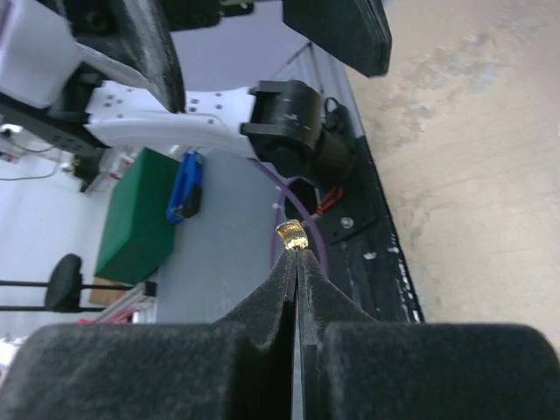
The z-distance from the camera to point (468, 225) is 13.6 inches.
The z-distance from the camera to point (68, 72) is 14.3 inches.
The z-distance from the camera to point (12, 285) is 90.2 inches.
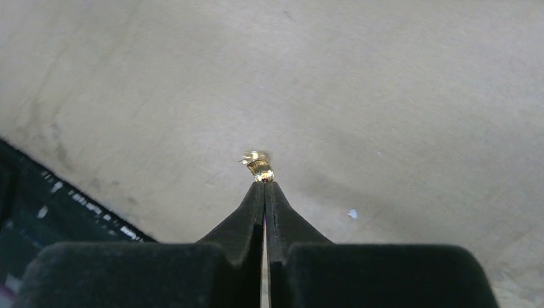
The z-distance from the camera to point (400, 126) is 7.1 inches.
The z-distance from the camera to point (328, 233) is 8.0 inches.
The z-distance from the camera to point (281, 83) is 7.6 inches.
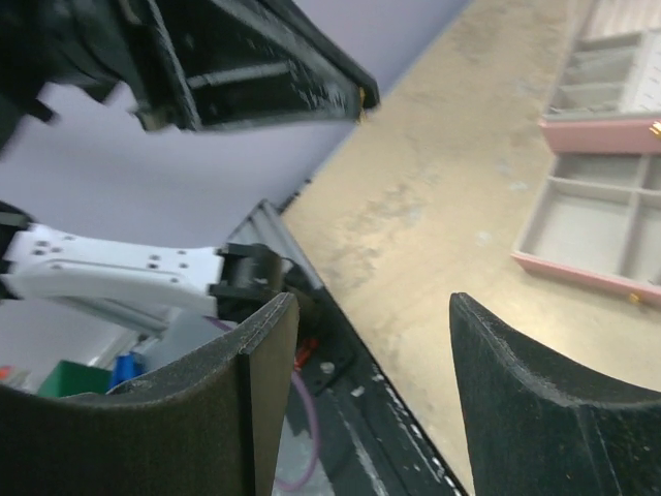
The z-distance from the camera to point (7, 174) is 25.1 inches.
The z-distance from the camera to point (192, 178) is 29.0 inches.
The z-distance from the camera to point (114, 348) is 36.3 inches.
